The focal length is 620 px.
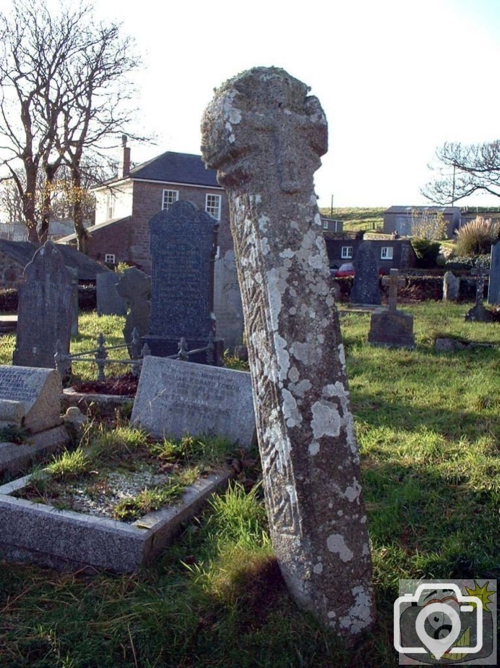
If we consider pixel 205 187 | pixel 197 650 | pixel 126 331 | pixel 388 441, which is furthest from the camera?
pixel 205 187

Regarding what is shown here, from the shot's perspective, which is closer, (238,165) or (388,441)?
(238,165)

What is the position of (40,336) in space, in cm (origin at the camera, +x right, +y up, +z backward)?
(-294, -3, -875)

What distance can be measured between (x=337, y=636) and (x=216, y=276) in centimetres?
866

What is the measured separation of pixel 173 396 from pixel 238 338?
17.6 ft

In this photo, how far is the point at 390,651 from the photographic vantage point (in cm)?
283

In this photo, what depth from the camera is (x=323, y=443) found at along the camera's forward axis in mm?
2922

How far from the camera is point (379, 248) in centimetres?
3959

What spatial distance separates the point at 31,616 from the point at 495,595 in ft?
7.88

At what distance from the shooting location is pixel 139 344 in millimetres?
9148

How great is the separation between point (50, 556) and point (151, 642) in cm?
118

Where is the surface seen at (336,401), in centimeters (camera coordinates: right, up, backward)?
(41, -32, -296)

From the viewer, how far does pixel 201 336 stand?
29.8 ft

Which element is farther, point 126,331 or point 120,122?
point 120,122

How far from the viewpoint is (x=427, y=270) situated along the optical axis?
3112 centimetres

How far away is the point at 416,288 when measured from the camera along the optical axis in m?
22.1

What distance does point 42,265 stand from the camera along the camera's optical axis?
855 centimetres

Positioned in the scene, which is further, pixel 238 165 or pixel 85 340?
pixel 85 340

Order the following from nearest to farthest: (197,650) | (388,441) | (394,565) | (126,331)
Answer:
(197,650), (394,565), (388,441), (126,331)

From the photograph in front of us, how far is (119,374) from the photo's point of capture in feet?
28.7

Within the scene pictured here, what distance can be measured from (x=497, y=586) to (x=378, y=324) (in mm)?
8686

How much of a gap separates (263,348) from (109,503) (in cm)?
185

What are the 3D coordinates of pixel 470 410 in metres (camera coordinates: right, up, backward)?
(2.39, -0.83, -6.79)
